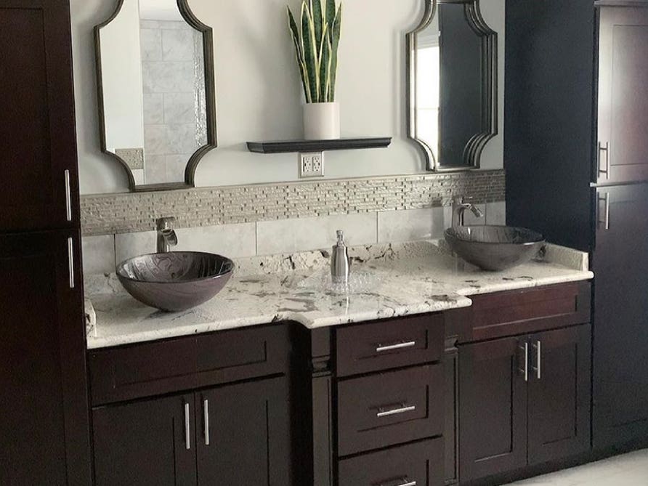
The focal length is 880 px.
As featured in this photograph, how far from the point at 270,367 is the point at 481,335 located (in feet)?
2.67

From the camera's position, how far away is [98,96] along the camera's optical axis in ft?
9.79

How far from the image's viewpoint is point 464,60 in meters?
3.60

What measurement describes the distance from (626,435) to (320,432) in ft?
4.74

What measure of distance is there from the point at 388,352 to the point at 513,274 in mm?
706

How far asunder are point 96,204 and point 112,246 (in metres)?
0.16

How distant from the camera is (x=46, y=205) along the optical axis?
7.73 feet

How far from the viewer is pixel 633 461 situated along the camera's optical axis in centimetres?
359

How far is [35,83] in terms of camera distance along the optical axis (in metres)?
2.30

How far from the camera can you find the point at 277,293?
3.03 metres

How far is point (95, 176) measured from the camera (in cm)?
304

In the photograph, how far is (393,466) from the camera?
115 inches

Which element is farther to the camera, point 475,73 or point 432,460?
point 475,73

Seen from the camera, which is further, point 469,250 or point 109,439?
point 469,250

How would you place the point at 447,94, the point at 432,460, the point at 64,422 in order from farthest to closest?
1. the point at 447,94
2. the point at 432,460
3. the point at 64,422

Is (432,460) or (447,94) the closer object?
(432,460)

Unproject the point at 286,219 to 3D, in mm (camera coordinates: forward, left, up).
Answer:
(3353, 143, 89)

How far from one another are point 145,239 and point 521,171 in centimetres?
159

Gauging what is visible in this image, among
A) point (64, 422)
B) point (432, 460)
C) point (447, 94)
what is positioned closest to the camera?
point (64, 422)

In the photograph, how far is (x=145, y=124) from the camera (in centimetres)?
306

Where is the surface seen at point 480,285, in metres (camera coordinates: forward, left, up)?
(3.15, -0.56, -0.15)

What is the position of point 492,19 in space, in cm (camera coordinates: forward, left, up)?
(364, -70, 92)

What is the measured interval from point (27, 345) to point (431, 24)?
203 cm
